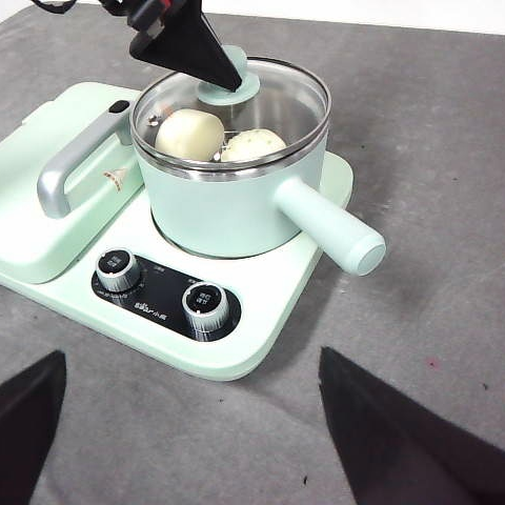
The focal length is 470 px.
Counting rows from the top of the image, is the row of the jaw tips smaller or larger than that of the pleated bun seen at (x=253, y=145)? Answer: Larger.
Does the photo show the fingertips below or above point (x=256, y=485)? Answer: Above.
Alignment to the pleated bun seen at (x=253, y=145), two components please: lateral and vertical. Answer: 5.1 cm right and 1.2 cm up.
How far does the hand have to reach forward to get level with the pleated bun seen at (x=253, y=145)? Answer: 28.8 cm.
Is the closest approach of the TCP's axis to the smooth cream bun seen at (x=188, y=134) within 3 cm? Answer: Yes.
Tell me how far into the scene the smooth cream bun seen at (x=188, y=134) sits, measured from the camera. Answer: 40.4 cm.
